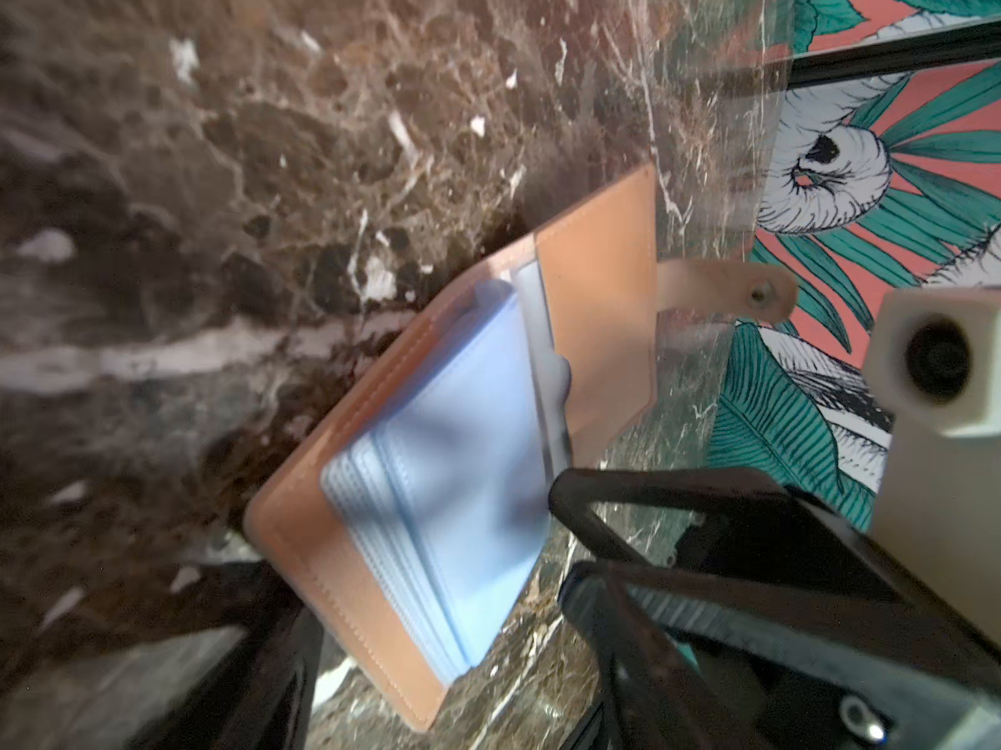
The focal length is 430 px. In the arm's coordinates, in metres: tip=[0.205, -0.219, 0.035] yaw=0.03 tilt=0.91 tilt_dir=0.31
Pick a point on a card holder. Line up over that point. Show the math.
Card holder: at (600, 304)
Spot straight below the gripper: (408, 577)
Gap right in the image ~ 0.096 m
Gap up in the image ~ 0.051 m
Image right, in the arm's axes = (cos(yaw), sin(yaw)) = (cos(0.03), sin(0.03)) = (1.000, 0.030)
Image up, in the arm's axes = (-sin(yaw), cos(yaw)) = (-0.030, 1.000)
Move = gap right * image right + gap up * image up = 0.096 * (1.000, 0.030) + 0.051 * (-0.030, 1.000) = (0.094, 0.054) m
Target = tip + move = (0.205, -0.219) + (0.094, 0.054) = (0.299, -0.165) m
Length of the move = sqrt(0.094**2 + 0.054**2) = 0.108 m
Lined up before moving (within 0.02 m)? 0.108 >= 0.02, so no
